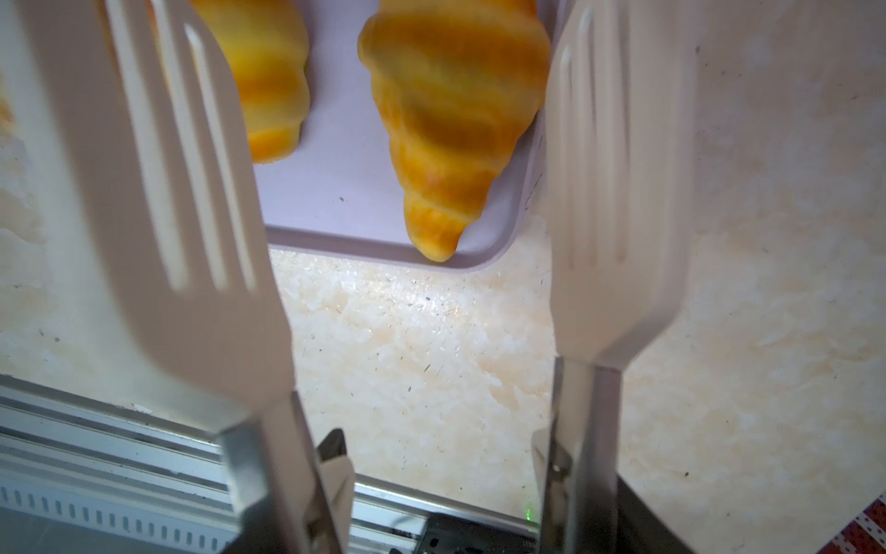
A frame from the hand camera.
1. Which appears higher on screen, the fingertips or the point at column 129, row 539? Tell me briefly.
In the image, the fingertips appear higher than the point at column 129, row 539.
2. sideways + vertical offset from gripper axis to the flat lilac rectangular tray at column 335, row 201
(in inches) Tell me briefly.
Move the gripper 2.5 inches to the left and 1.6 inches up.
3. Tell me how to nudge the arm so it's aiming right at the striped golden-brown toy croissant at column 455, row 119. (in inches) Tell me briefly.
Shift 0.2 inches to the right and 3.2 inches up.
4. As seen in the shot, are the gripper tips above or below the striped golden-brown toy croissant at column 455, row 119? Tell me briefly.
The gripper tips appear below the striped golden-brown toy croissant at column 455, row 119 in the shot.
